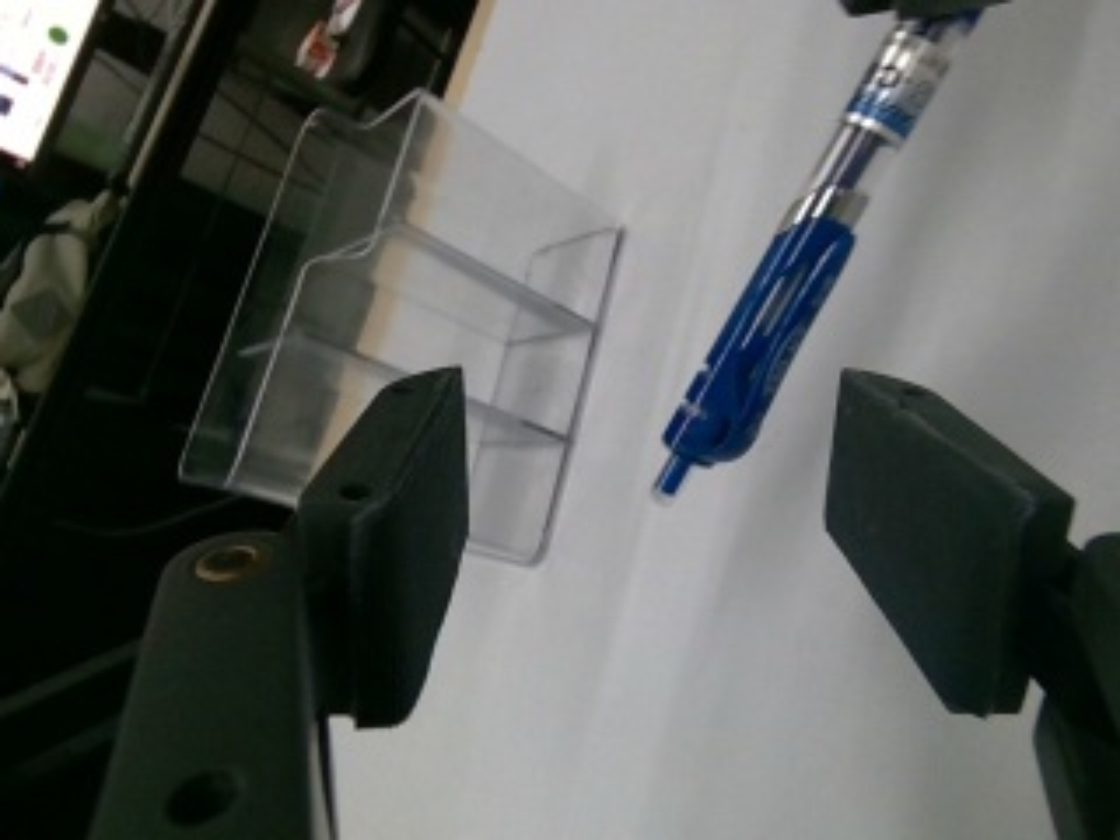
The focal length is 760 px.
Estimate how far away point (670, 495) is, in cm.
15.1
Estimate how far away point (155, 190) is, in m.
1.033
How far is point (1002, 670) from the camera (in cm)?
7.4
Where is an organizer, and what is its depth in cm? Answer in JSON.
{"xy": [435, 253], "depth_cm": 22.5}
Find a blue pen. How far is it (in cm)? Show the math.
Position in the image: (712, 428)
Edge pixels: (779, 233), (841, 266)
Span in pixels = √((841 - 779)² + (266 - 233)²) = 70 px
True span ≈ 1.2 cm
Distance from the camera = focal length · true span / span in pixels = 760 · 1.2 / 70 = 13.0 cm
